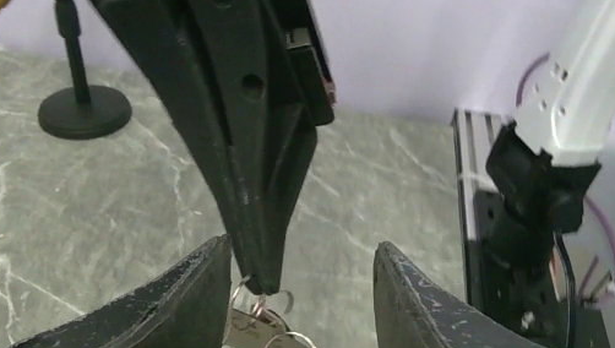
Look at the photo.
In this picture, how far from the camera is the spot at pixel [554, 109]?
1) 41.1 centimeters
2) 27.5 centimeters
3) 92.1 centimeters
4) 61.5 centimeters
1)

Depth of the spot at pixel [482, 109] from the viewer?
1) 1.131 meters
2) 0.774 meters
2)

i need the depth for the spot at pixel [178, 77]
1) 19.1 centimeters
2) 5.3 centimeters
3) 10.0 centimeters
1)

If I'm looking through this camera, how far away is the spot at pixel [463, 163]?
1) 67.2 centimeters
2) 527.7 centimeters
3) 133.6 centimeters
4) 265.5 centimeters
1)

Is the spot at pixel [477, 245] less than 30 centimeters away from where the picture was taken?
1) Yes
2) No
2)

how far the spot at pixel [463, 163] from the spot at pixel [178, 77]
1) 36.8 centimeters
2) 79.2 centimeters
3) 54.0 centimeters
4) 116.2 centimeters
3)

